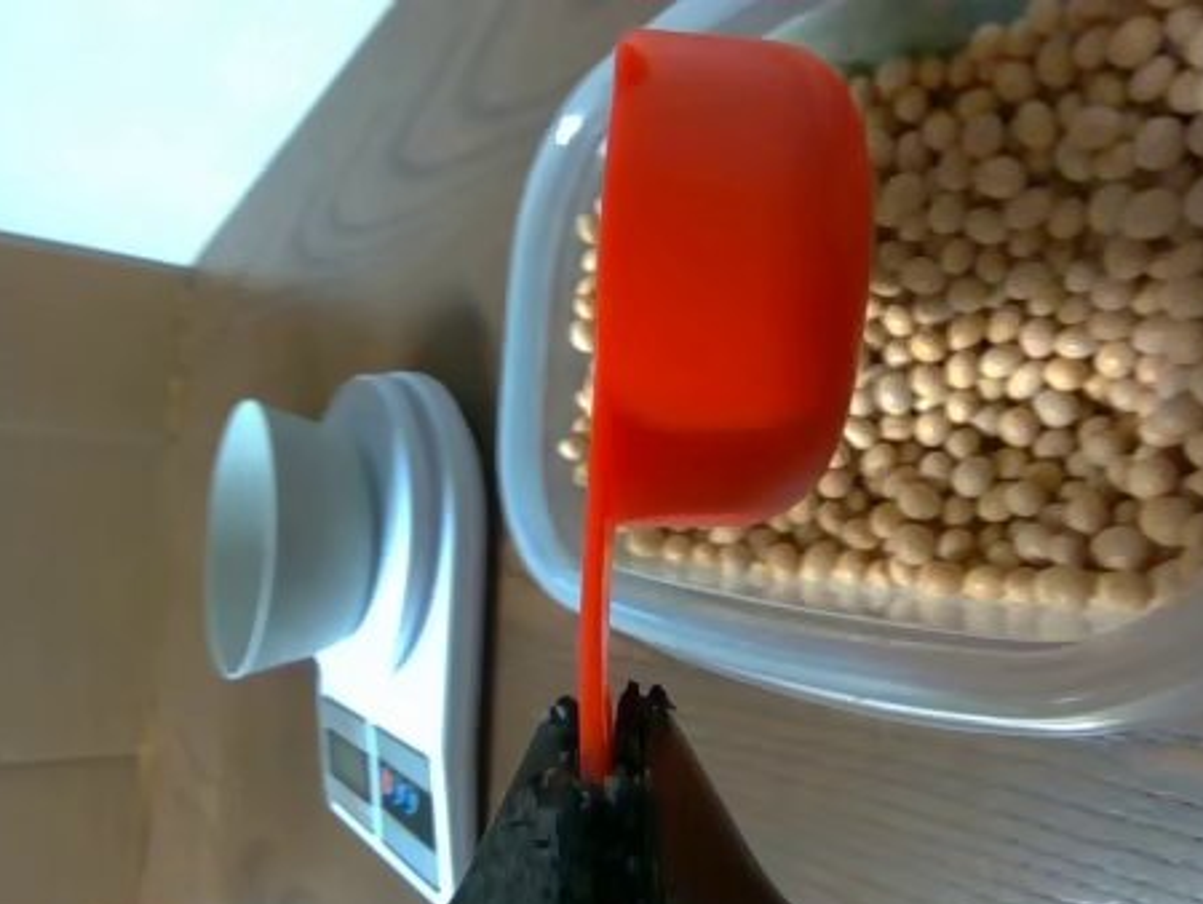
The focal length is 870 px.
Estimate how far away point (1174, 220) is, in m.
0.12
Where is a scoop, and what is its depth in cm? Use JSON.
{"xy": [736, 175], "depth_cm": 9.4}
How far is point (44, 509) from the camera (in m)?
1.01
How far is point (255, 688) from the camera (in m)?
0.67
